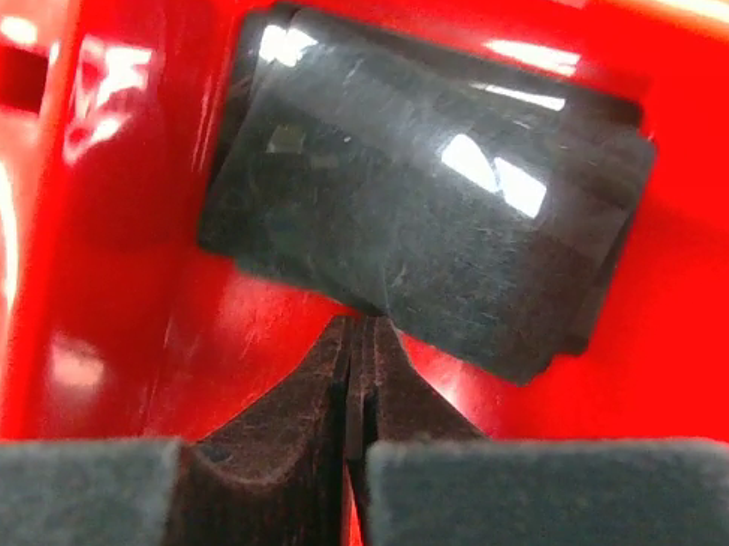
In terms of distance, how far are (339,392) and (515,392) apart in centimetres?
7.1

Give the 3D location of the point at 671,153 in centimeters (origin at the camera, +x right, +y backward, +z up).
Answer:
(6.6, -13.6, 2.6)

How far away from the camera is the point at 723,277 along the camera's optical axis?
115mm

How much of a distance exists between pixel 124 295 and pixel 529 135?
0.085 meters

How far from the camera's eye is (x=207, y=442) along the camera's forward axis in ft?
0.265

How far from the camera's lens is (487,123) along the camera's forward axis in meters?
0.133

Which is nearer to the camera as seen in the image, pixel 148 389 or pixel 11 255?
pixel 11 255

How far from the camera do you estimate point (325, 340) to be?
0.411 feet

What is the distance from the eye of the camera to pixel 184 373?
15.4cm

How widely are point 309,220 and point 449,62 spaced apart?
0.147 ft

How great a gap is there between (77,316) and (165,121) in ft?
0.116

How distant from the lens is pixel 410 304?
0.142 m

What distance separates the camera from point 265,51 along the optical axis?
0.131 meters

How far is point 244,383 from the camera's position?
156 millimetres

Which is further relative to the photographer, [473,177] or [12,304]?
[473,177]

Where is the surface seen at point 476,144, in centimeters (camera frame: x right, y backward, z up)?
(2.3, -13.3, 2.7)

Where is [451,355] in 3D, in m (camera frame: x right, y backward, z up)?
(0.020, -0.146, -0.018)

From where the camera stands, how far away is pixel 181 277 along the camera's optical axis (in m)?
0.145

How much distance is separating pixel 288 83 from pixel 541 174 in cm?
5.6

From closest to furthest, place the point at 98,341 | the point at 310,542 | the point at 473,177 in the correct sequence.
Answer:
the point at 310,542 → the point at 98,341 → the point at 473,177

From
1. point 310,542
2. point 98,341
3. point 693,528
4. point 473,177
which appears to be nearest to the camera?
point 693,528

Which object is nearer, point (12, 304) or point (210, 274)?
point (12, 304)
